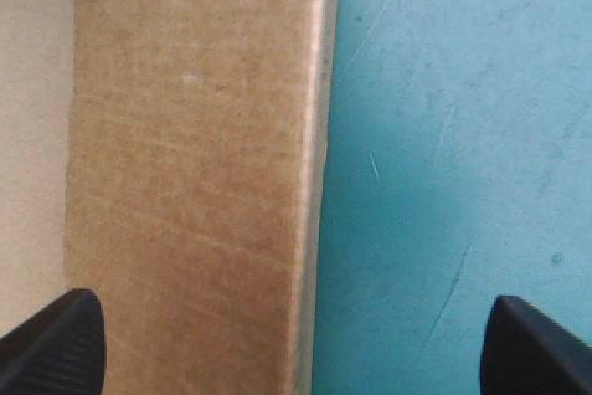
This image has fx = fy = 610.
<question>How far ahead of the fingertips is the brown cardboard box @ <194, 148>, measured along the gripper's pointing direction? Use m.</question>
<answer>0.042</answer>
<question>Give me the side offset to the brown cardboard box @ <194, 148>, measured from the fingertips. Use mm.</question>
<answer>left: 25</answer>
